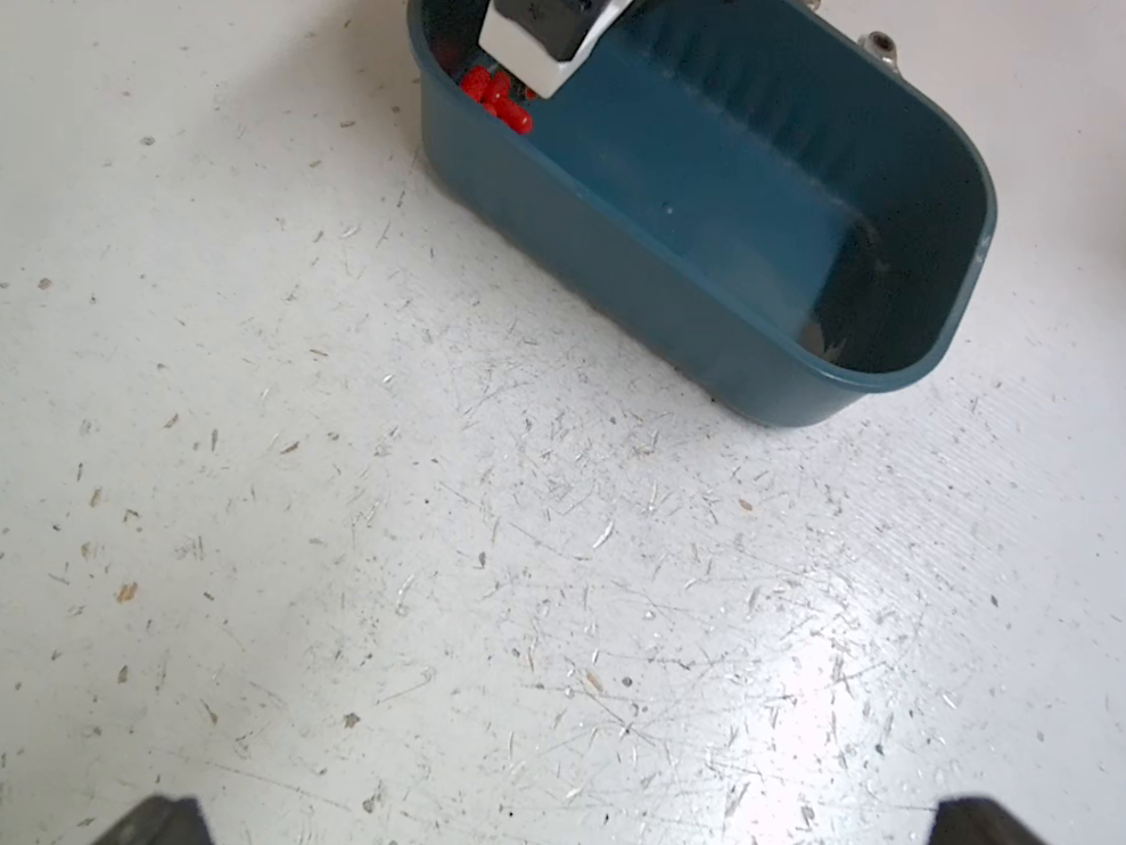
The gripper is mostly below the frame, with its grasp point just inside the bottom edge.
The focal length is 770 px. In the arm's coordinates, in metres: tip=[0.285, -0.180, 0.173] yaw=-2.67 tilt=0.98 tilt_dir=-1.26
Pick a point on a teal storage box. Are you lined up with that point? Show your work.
Teal storage box: at (737, 181)
Going straight down, the gripper lands at: (448, 833)
Offset right in the picture: about 0.125 m
Offset up in the picture: about 0.269 m
Picture right, in the arm's axes = (cos(yaw), sin(yaw)) = (cos(-2.67), sin(-2.67)) = (-0.891, -0.454)
Picture up, in the arm's axes = (-sin(yaw), cos(yaw)) = (0.454, -0.891)
Move = offset right * picture right + offset up * picture up = 0.125 * (-0.891, -0.454) + 0.269 * (0.454, -0.891) = (0.011, -0.296) m
Target = tip + move = (0.285, -0.180) + (0.011, -0.296) = (0.296, -0.476) m
Length of the move = sqrt(0.011^2 + (-0.296)^2) = 0.296 m
Lined up (within 0.02 m)? 0.296 >= 0.02, so no
